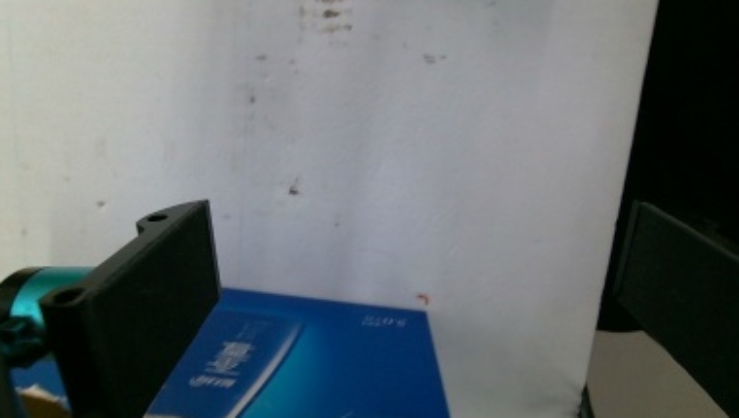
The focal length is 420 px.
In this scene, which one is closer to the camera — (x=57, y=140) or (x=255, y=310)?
(x=255, y=310)

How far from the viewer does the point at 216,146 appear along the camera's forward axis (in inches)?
13.01

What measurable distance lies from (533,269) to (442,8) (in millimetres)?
215

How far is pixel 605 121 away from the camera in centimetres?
32.0

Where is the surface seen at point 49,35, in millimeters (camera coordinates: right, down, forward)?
(-241, -130, 320)

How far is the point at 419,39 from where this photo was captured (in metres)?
0.313

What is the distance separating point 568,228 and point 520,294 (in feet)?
0.217

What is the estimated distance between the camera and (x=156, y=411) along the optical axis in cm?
19.2

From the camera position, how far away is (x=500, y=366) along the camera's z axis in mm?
354

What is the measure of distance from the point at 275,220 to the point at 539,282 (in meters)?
0.220

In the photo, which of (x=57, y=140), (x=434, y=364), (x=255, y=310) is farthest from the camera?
(x=57, y=140)

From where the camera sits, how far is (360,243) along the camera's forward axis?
0.340 metres

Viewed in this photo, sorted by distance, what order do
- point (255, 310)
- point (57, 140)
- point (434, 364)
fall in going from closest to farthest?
point (434, 364) → point (255, 310) → point (57, 140)

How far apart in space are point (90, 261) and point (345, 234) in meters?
0.210

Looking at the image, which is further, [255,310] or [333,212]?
[333,212]

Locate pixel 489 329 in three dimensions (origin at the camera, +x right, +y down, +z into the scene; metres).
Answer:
(0.100, 0.100, 0.349)

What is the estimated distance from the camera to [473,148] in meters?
0.326

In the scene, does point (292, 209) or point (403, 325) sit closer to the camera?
point (403, 325)

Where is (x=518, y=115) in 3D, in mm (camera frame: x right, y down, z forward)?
(114, -72, 320)

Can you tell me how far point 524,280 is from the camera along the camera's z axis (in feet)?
1.122

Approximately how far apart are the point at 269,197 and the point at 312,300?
9.0cm

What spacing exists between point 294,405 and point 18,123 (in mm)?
313

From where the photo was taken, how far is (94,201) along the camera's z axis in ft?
1.117
